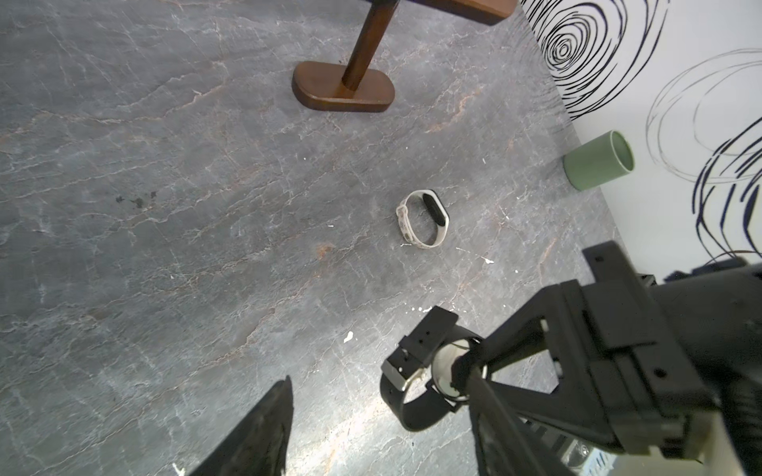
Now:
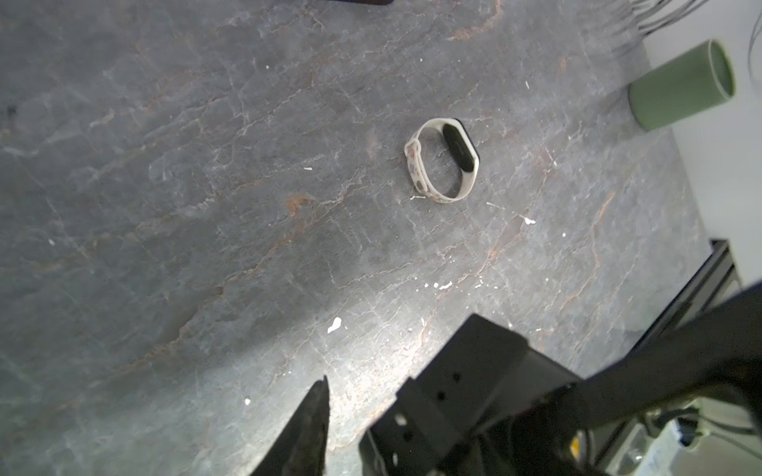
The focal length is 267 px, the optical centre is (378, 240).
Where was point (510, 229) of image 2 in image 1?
[474, 267]
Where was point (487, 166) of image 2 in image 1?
[455, 220]
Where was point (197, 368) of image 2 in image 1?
[257, 365]
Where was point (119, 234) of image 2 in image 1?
[212, 272]
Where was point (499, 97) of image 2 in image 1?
[463, 170]
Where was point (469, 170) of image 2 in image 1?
[442, 225]
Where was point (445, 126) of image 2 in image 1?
[424, 195]
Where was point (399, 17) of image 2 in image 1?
[391, 119]
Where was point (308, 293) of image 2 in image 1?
[331, 314]
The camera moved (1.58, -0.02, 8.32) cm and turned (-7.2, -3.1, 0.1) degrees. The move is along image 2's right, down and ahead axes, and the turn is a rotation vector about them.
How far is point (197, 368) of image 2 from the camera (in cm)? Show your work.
Same point in image 1: (257, 365)
Lens distortion: small, but non-square pixels can throw off triangulation
Estimated depth: about 15.1 cm
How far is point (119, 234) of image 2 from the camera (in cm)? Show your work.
Same point in image 1: (212, 272)
Lens distortion: small
Without the rotation = (212, 272) rotated by (7.2, 3.1, -0.1) degrees = (232, 238)
Shift in x = 232 - 119 = 113 px
Pixels from centre = 232 - 378 = -146 px
Depth = (focal length * move right - pixels from centre * move ahead) / shift = (267 * 1.58 - (-146) * 8.32) / 113 = (421.86 - (-1214.72)) / 113 = 1636.58 / 113 = 14.5 cm
